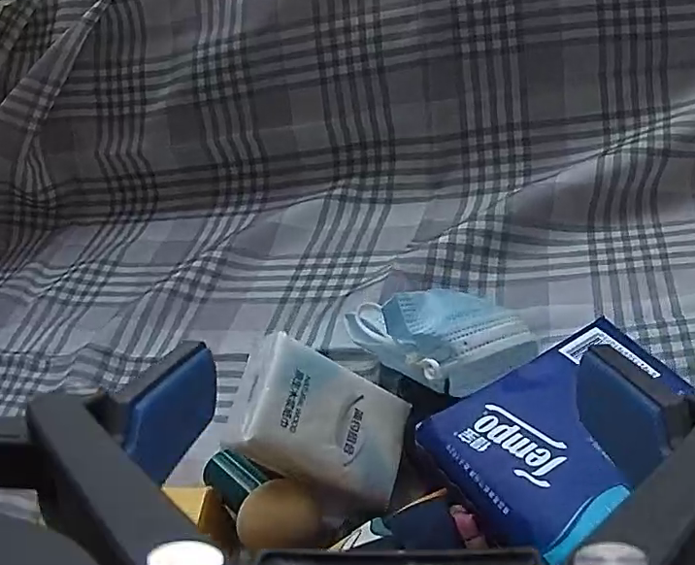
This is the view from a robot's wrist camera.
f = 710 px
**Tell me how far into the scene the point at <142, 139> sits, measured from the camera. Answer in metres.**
roughly 0.542 metres

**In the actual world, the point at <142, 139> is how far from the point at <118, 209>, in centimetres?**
roughly 6.6 centimetres

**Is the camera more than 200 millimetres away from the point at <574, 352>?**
yes

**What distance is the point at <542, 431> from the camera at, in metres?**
roughly 0.258 metres

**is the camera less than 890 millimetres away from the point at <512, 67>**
yes

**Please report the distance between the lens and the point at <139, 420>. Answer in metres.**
roughly 0.110 metres

